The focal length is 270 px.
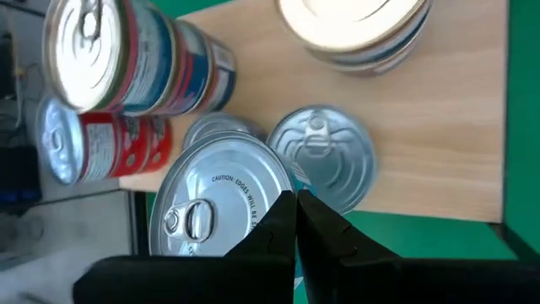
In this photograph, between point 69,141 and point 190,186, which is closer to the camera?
point 190,186

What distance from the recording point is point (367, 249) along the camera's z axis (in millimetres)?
61

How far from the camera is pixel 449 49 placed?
0.622 ft

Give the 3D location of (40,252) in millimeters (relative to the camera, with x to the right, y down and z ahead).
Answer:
(-1900, 798, 2220)

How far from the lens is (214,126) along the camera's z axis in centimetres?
24.6

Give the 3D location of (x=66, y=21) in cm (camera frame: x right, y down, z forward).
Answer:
(-13.6, -8.8, 17.8)

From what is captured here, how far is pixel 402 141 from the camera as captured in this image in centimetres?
20.8

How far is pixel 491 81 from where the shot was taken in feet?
0.594

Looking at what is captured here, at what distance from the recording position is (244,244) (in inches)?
2.48

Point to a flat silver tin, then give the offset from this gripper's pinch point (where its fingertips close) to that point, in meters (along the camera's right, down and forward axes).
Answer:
(323, 165), offset (0.028, -0.011, 0.097)

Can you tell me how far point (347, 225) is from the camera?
7.3cm

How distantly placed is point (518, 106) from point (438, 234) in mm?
120

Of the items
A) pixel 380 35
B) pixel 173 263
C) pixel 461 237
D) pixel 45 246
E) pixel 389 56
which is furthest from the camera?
pixel 45 246

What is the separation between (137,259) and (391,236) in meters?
0.265

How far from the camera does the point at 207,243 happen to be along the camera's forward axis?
0.134 metres

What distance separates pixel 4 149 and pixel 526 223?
295.3 centimetres

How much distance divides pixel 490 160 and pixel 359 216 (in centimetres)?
11.5

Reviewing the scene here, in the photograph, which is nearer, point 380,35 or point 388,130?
point 380,35
